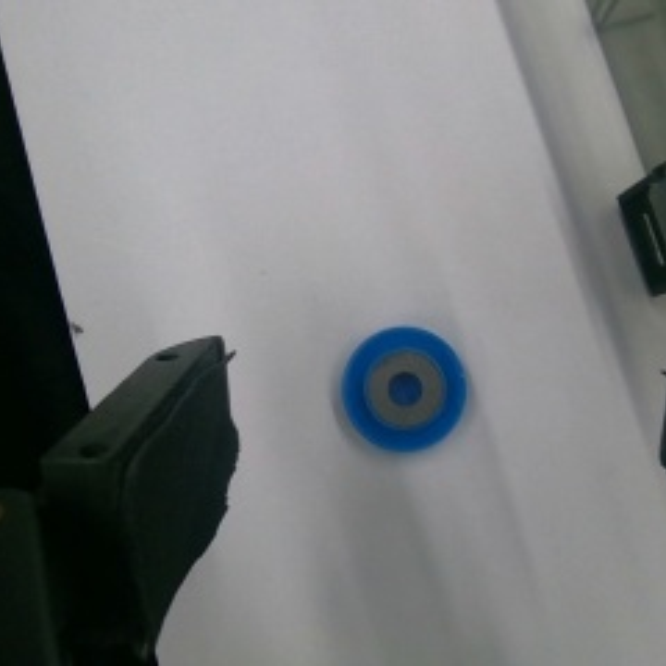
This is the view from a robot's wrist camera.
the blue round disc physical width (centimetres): 3
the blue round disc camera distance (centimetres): 14
